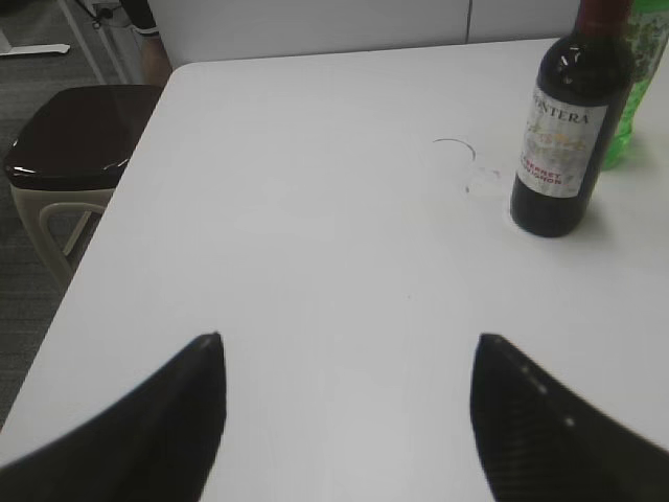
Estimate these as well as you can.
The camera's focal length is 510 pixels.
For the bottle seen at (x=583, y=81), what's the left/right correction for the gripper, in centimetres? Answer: 15.3 right
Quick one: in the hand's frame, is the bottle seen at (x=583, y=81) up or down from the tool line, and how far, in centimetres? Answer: 5.0 up
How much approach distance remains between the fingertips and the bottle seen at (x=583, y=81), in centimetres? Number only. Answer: 24.2
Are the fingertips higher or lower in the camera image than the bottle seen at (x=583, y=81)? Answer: lower
